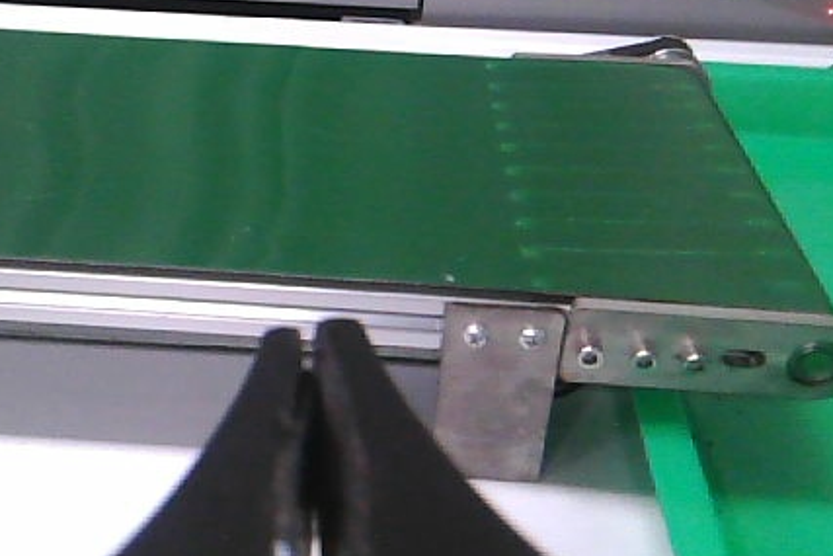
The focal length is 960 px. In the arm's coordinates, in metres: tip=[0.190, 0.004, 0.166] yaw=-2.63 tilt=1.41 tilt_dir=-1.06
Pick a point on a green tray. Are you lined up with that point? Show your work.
Green tray: pixel (800, 504)
Spot straight below the gripper: below the picture
Offset right in the picture ~ 0.143 m
Offset up in the picture ~ 0.115 m
Picture right, in the arm's axes = (cos(yaw), sin(yaw)) = (cos(-2.63), sin(-2.63)) = (-0.872, -0.490)
Picture up, in the arm's axes = (-sin(yaw), cos(yaw)) = (0.490, -0.872)
Move = offset right * picture right + offset up * picture up = 0.143 * (-0.872, -0.490) + 0.115 * (0.490, -0.872) = (-0.068, -0.170) m
Goal = tip + move = (0.190, 0.004) + (-0.068, -0.170) = (0.122, -0.166) m
Length of the move = sqrt((-0.068)**2 + (-0.170)**2) = 0.183 m
Lined up (within 0.02 m)? 0.183 >= 0.02, so no
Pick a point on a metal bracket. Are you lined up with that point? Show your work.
Metal bracket: pixel (500, 352)
Spot straight below the gripper: below the picture
Offset right in the picture ~ 0.050 m
Offset up in the picture ~ 0.123 m
Picture right, in the arm's axes = (cos(yaw), sin(yaw)) = (cos(-2.63), sin(-2.63)) = (-0.872, -0.490)
Picture up, in the arm's axes = (-sin(yaw), cos(yaw)) = (0.490, -0.872)
Move = offset right * picture right + offset up * picture up = 0.050 * (-0.872, -0.490) + 0.123 * (0.490, -0.872) = (0.017, -0.132) m
Goal = tip + move = (0.190, 0.004) + (0.017, -0.132) = (0.207, -0.128) m
Length of the move = sqrt(0.017**2 + (-0.132)**2) = 0.133 m
Lined up (within 0.02 m)? 0.133 >= 0.02, so no
